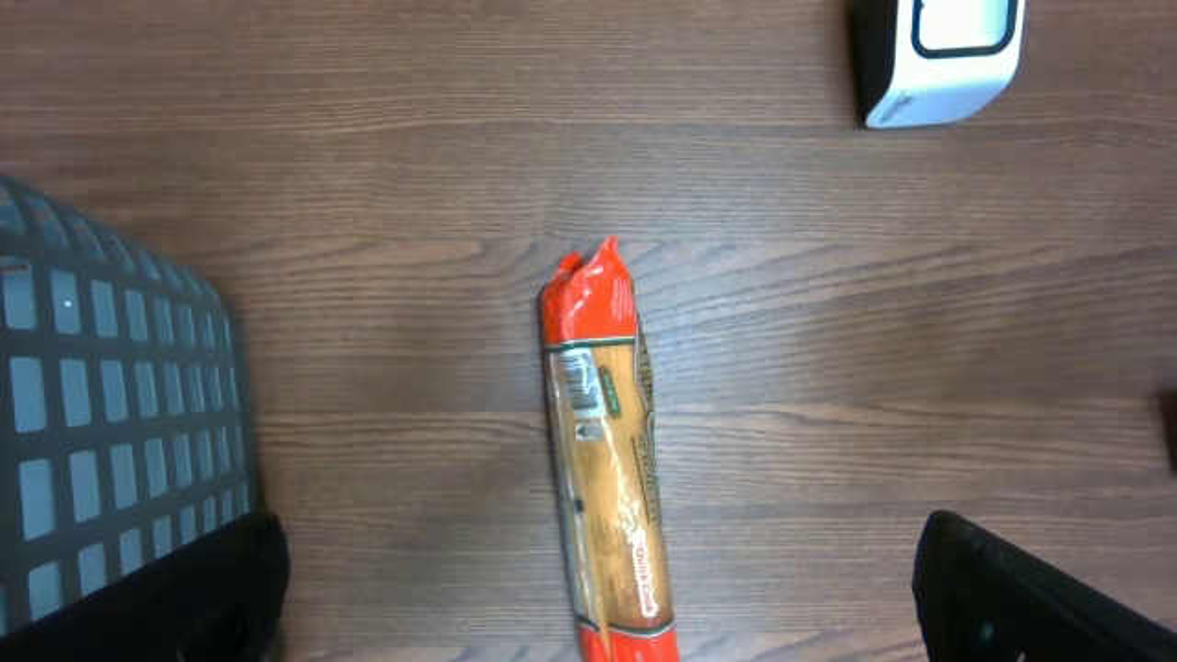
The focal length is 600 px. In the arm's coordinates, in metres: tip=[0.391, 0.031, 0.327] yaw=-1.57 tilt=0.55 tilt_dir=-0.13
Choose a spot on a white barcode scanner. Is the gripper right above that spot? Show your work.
White barcode scanner: pixel (938, 46)
Spot straight below the gripper: (555, 425)
Offset right in the image ≈ 0.251 m
Offset up in the image ≈ 0.254 m
Image right, in the arm's axes = (cos(yaw), sin(yaw)) = (cos(-1.57), sin(-1.57)) = (0.001, -1.000)
Image up, in the arm's axes = (-sin(yaw), cos(yaw)) = (1.000, 0.001)
Move = offset right × image right + offset up × image up = 0.251 × (0.001, -1.000) + 0.254 × (1.000, 0.001) = (0.254, -0.251) m
Target = tip + move = (0.391, 0.031) + (0.254, -0.251) = (0.645, -0.220) m
Distance to move = √(0.254² + (-0.251)²) = 0.357 m
Lined up (within 0.02 m)? 0.357 ≥ 0.02, so no
